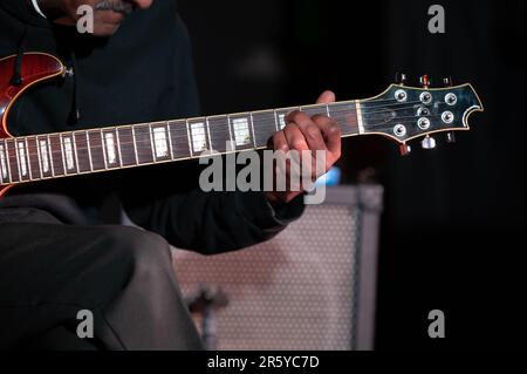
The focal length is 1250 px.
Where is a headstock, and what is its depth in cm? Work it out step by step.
Location: (419, 111)
Edges: (363, 120), (481, 104)
Size in the image = √((481 − 363)² + (120 − 104)²) = 119 px
Actual size ≈ 14.8 cm
Distance from the camera = focal length × actual size / size in the image = 1250 × 14.8 / 119 = 155.5 cm
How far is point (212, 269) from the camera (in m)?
1.960
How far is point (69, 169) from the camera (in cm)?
155.6
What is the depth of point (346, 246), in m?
1.958
